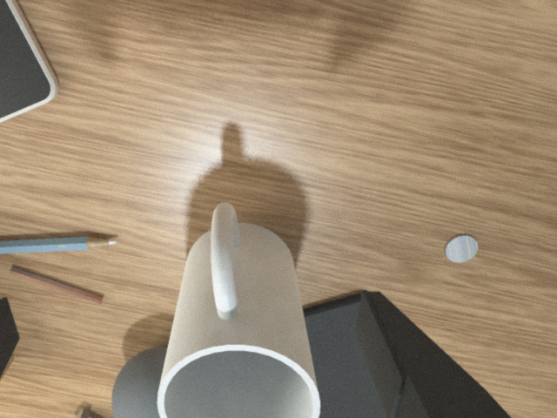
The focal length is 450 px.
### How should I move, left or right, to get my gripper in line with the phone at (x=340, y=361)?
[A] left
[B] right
B

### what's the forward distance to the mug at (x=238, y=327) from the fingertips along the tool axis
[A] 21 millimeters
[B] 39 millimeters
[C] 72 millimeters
B

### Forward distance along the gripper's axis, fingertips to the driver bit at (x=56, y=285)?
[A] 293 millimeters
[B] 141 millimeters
B

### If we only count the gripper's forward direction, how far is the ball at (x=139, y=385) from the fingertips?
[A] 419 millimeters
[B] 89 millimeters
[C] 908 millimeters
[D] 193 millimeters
B

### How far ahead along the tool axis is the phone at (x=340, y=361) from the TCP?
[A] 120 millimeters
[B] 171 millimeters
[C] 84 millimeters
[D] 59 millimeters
A

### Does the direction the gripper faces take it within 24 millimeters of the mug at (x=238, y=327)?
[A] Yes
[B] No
B

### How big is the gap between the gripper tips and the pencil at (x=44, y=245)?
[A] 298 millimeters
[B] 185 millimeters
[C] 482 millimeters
B

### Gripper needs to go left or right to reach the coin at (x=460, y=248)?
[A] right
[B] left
A

